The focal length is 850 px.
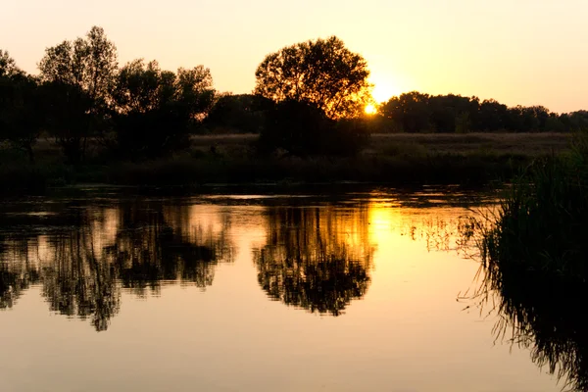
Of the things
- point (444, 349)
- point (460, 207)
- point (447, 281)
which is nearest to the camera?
point (444, 349)

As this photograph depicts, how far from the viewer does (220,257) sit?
67.3ft

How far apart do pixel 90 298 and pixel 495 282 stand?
300 inches

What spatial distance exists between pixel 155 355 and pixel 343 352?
8.05 feet

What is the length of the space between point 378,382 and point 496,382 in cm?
137

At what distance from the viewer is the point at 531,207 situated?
16.9 metres

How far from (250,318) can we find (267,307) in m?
0.88

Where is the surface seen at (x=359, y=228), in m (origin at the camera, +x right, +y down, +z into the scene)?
(2.05, 1.03, 26.83)

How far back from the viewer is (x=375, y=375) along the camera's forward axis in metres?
10.1

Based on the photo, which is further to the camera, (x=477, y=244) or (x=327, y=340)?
(x=477, y=244)

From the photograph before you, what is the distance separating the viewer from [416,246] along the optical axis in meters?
22.1

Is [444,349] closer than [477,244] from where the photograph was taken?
Yes

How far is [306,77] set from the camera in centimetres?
6750

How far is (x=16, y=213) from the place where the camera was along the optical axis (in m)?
33.2

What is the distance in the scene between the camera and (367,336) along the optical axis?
39.5 feet

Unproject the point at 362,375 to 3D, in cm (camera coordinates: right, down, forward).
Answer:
(80, 212, 1006)

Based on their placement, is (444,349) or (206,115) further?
(206,115)

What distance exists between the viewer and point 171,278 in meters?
17.3

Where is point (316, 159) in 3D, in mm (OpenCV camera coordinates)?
(1534, -2557, 59375)

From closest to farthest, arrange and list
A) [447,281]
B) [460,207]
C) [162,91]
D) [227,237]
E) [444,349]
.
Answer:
[444,349]
[447,281]
[227,237]
[460,207]
[162,91]

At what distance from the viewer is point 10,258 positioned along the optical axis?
20.1 metres

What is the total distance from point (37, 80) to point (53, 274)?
5132 centimetres

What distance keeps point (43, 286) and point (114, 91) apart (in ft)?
163
